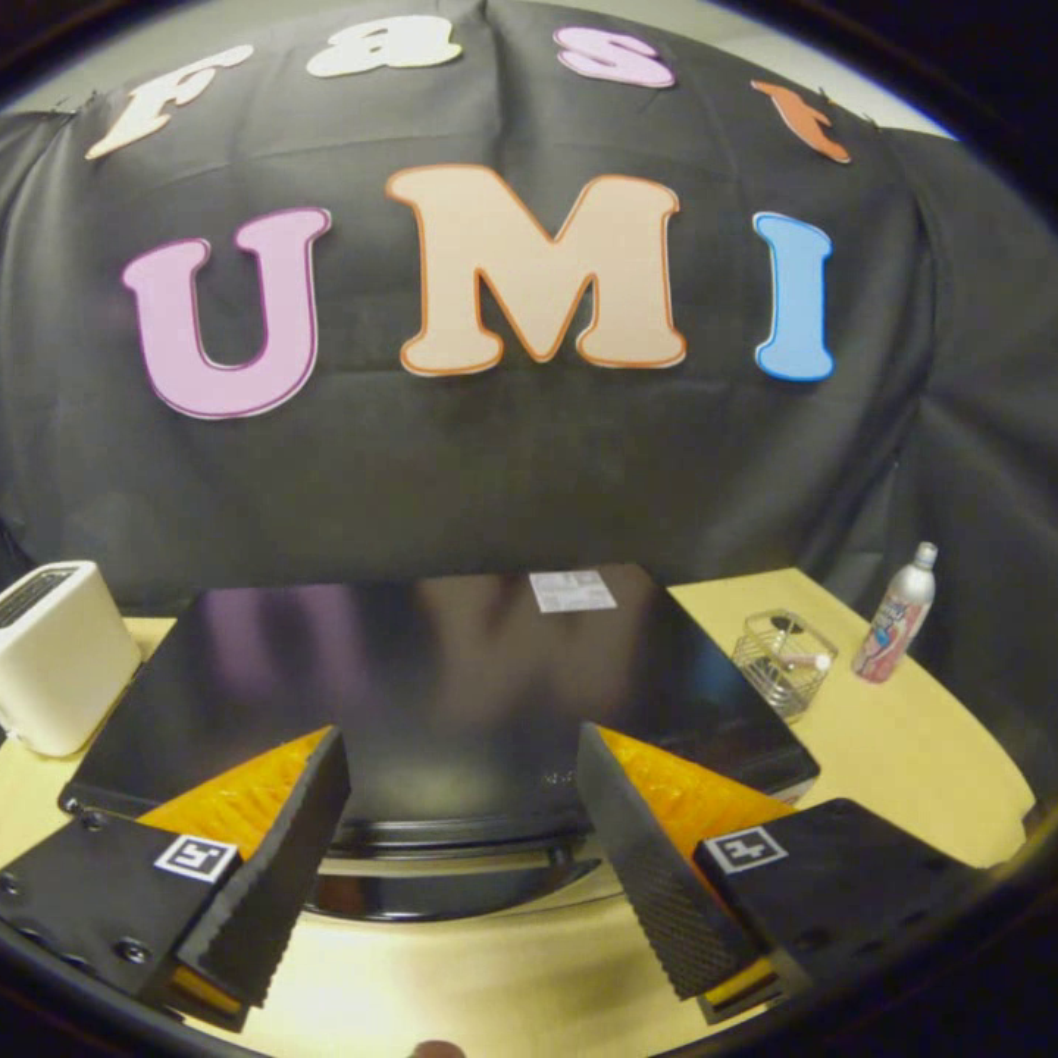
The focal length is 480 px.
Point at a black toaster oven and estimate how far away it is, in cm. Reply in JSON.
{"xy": [429, 661], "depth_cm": 25.1}
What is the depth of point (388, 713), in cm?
21.4
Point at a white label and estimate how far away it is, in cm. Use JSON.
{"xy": [570, 591], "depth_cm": 31.8}
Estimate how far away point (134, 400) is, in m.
0.52
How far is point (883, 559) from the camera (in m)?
0.78
